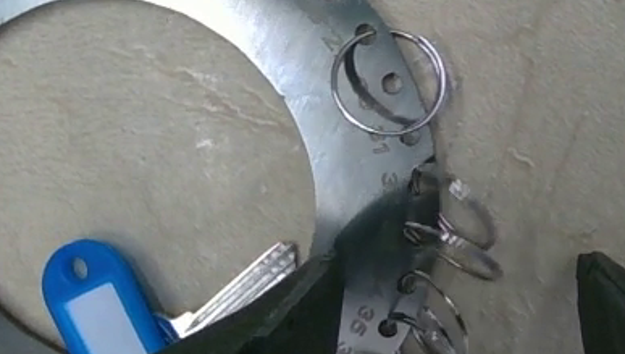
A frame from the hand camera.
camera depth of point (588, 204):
144 millimeters
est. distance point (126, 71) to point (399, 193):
65 millimeters
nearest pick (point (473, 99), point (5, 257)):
Point (473, 99)
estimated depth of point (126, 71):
163 millimeters
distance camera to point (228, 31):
152 millimeters
